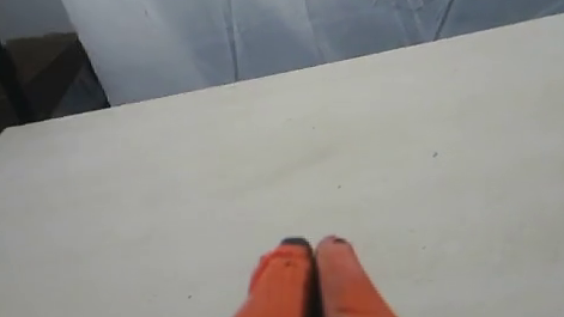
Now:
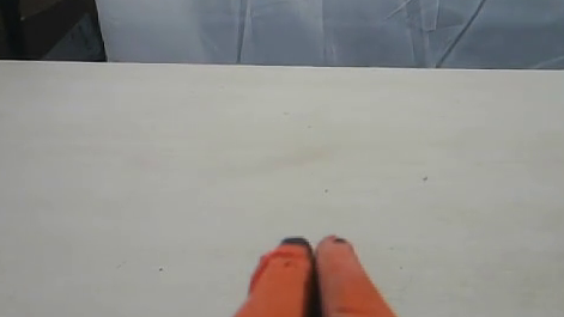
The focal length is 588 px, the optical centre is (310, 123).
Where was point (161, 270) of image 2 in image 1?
[187, 300]
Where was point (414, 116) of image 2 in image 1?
[413, 95]
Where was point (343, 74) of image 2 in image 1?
[337, 69]
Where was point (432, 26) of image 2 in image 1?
[418, 2]
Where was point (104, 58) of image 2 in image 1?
[108, 103]
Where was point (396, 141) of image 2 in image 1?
[399, 124]
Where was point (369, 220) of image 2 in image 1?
[383, 208]
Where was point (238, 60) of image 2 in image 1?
[236, 77]
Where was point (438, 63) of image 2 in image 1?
[435, 37]
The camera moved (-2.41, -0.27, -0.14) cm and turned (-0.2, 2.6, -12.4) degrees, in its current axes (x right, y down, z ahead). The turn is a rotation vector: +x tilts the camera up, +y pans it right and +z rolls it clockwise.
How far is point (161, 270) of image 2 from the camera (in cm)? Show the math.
Match in image 1: (187, 300)
Lens distortion: small
Without the rotation = (187, 300) rotated by (0.2, -2.6, 12.4) degrees = (124, 266)
Disparity in x = 124 − 161 = -37 px
Pixels from centre = 124 − 310 = -186 px
Depth = (focal length × move right − pixels from centre × move ahead) / disparity = (588 × (-2.41) − (-186) × (-0.14)) / (-37) = (-1417.08 − 26.04) / (-37) = -1443.12 / (-37) = 39.0 cm
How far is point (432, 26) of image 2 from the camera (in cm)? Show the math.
Match in image 1: (418, 2)
Lens distortion: small
Without the rotation = (418, 2) rotated by (0.2, -2.6, 12.4) degrees = (414, 24)
Disparity in x = 414 − 432 = -18 px
Pixels from centre = 414 − 310 = 104 px
Depth = (focal length × move right − pixels from centre × move ahead) / disparity = (588 × (-2.41) − 104 × (-0.14)) / (-18) = (-1417.08 − (-14.56)) / (-18) = -1402.52 / (-18) = 77.9 cm
